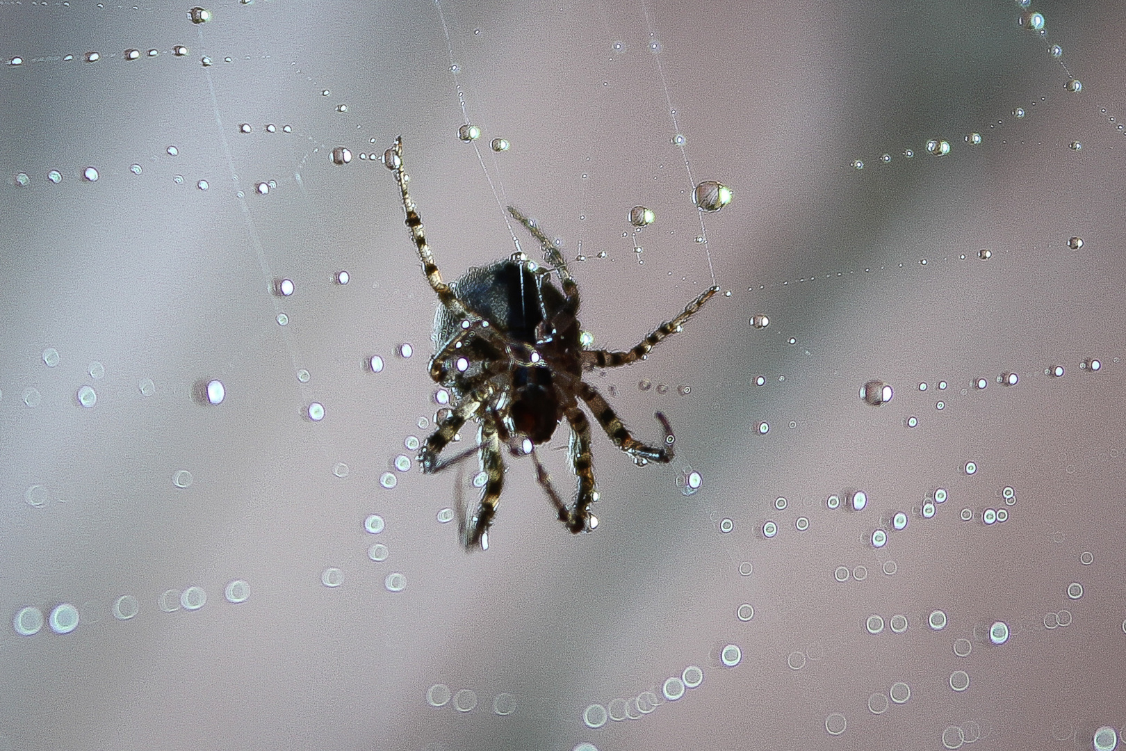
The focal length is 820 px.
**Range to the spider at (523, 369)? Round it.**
4 centimeters

